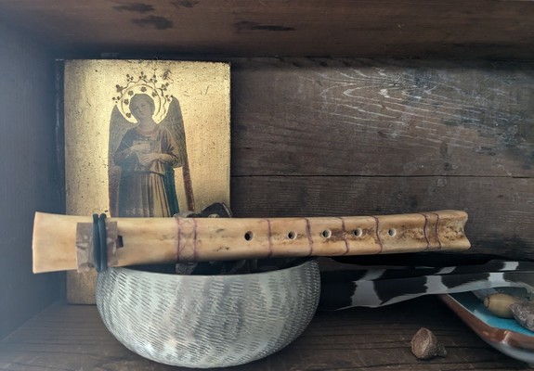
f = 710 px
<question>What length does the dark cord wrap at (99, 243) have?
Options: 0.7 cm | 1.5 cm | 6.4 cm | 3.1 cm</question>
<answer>3.1 cm</answer>
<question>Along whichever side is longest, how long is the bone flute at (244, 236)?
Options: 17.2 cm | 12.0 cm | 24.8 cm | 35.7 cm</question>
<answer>24.8 cm</answer>
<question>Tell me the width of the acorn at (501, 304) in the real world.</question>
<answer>1.5 cm</answer>
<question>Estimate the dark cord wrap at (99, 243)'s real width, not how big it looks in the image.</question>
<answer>0.8 cm</answer>
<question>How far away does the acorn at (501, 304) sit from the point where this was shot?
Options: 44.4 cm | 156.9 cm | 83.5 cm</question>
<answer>44.4 cm</answer>
